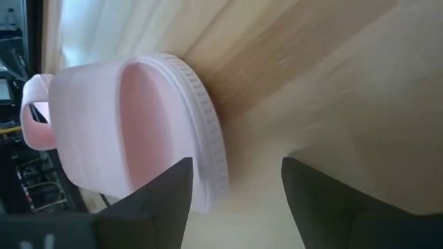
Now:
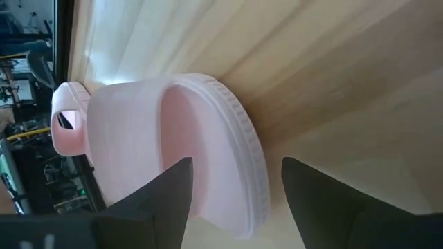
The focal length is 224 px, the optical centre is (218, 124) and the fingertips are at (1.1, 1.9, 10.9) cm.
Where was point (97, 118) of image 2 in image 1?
[60, 101]
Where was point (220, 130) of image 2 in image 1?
[181, 112]
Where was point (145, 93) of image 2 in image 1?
[106, 70]
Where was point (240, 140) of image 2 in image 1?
[199, 123]
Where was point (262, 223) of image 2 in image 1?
[219, 198]
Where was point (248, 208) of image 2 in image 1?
[205, 186]
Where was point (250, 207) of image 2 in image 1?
[207, 185]
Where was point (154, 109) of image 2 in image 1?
[113, 87]
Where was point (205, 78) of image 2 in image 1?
[167, 56]
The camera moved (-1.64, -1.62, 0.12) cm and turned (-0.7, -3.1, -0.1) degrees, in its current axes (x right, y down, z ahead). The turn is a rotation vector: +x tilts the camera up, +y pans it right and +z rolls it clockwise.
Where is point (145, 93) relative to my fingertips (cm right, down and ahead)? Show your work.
Match in image 1: (106, 70)
Lens distortion: small
With the camera's turn undone = (106, 70) rotated by (0.7, 3.1, 0.1) degrees = (121, 68)
Shift in y = 68 − 93 = -25 px
Pixels from centre = 68 − 124 = -56 px
Depth = (focal length × move down − pixels from centre × move ahead) ÷ shift = (224 × (-1.62) − (-56) × 0.12) ÷ (-25) = (-362.88 − (-6.72)) ÷ (-25) = -356.16 ÷ (-25) = 14.2 cm
Right of the camera = (x − centre x) × depth ÷ focal length = (145 − 218) × 14.2 ÷ 224 = -4.6 cm
Down from the camera = (y − centre y) × depth ÷ focal length = (93 − 124) × 14.2 ÷ 224 = -2.0 cm
Offset = (right, down, depth) − fingertips = (-4.6, -2.0, 14.2) − (1.1, 1.9, 10.9) = (-5.7, -3.9, 3.3) cm
If I closed now, would that point be between the fingertips? no
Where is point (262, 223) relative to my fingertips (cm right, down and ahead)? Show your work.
Match in image 1: (219, 198)
Lens distortion: small
With the camera's turn undone = (219, 198) rotated by (0.7, 3.1, 0.1) degrees = (231, 195)
Shift in x = 231 − 262 = -31 px
Pixels from centre = 231 − 218 = 13 px
Depth = (focal length × move right − pixels from centre × move ahead) ÷ shift = (224 × (-1.64) − 13 × 0.12) ÷ (-31) = (-367.36 − 1.56) ÷ (-31) = -368.92 ÷ (-31) = 11.9 cm
Right of the camera = (x − centre x) × depth ÷ focal length = (262 − 218) × 11.9 ÷ 224 = 2.3 cm
Down from the camera = (y − centre y) × depth ÷ focal length = (223 − 124) × 11.9 ÷ 224 = 5.3 cm
Offset = (right, down, depth) − fingertips = (2.3, 5.3, 11.9) − (1.1, 1.9, 10.9) = (1.2, 3.4, 1.0) cm
If I closed now, would that point be between the fingertips? no
